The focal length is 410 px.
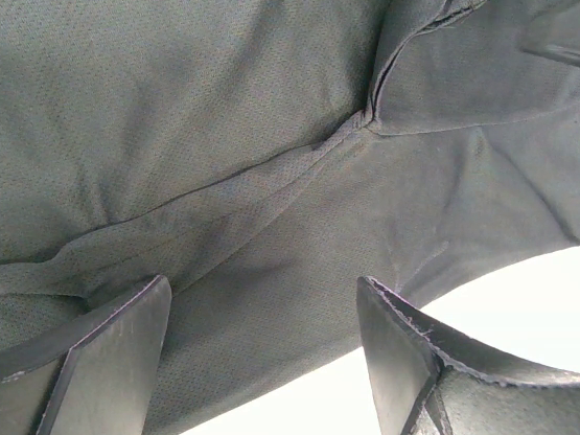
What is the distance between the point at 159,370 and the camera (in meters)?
0.160

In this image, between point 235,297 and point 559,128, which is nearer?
point 235,297

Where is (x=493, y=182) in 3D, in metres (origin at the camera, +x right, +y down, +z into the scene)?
(0.118, -0.020, 0.236)

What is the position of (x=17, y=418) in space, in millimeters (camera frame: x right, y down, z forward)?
(-42, 31, 62)

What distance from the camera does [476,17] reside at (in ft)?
0.650

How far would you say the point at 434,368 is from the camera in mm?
78

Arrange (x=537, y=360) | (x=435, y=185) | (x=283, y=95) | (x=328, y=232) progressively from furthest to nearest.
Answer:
(x=537, y=360)
(x=435, y=185)
(x=328, y=232)
(x=283, y=95)

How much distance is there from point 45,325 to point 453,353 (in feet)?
0.418

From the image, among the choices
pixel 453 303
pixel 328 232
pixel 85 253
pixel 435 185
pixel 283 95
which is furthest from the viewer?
pixel 453 303

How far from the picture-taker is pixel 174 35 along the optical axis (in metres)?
0.134

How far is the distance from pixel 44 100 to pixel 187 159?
47 mm

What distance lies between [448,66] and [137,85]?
146 millimetres

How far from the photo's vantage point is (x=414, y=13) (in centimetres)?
17.2

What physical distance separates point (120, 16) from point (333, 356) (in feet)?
0.553

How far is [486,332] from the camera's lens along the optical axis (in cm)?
27.0

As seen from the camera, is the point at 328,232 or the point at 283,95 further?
the point at 328,232

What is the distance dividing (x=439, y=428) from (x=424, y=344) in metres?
0.016

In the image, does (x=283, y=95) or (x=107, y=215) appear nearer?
(x=107, y=215)

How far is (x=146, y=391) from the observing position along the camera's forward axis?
0.405 feet

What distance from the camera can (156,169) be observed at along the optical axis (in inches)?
5.56

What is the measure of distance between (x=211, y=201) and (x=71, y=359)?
8.4 centimetres

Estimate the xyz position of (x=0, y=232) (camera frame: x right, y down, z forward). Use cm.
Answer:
(-8.9, 0.5, 12.2)

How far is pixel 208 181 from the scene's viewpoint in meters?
0.151
